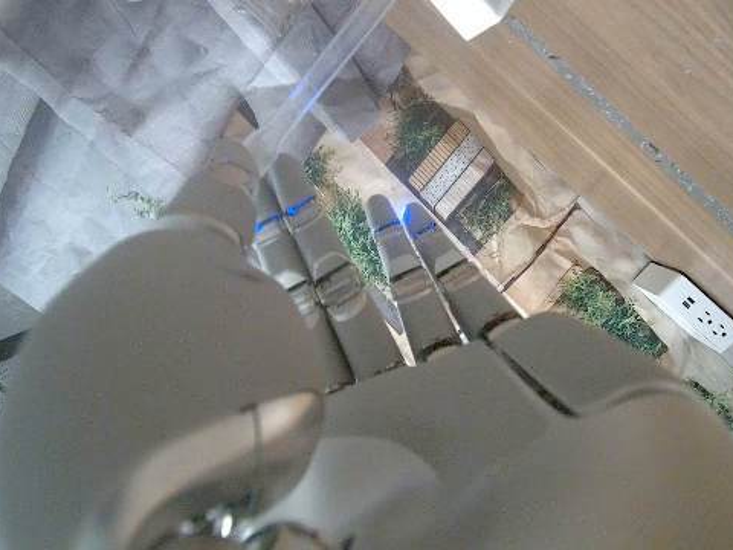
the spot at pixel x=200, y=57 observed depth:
23.2 inches
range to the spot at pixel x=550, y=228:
22.0 inches
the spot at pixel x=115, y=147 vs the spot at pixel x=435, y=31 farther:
the spot at pixel x=115, y=147
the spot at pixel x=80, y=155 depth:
25.6 inches
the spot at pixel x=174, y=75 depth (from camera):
23.8 inches
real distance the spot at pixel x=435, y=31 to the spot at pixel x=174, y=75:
17.9 inches
